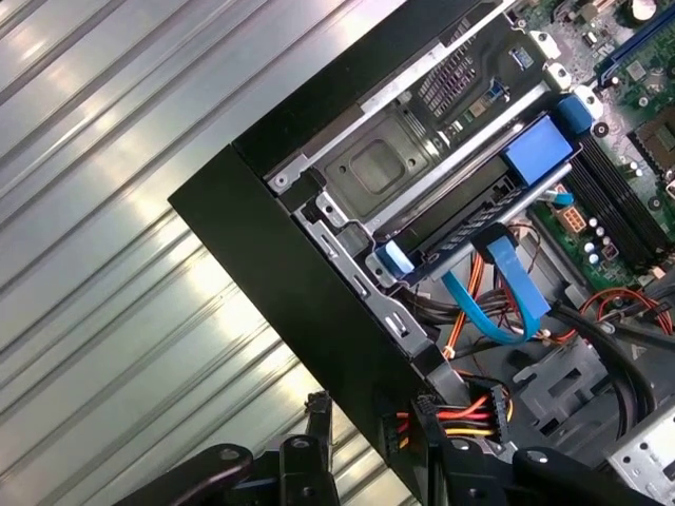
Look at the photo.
**Question:** The disk seen at (464, 216) or the point at (179, 163), farther from camera?
**Answer:** point at (179, 163)

**Question:** What distance is the point at (622, 275) from the camera at in millimetres? Leave out the unit.
**Answer:** 339

**Question:** Estimate depth: the point at (103, 176). I need it in millimetres. Leave out the unit.
**Answer:** 339

**Question:** What depth would a depth sensor at the camera report for the point at (127, 37) in millimetres? Leave out the unit.
**Answer:** 334

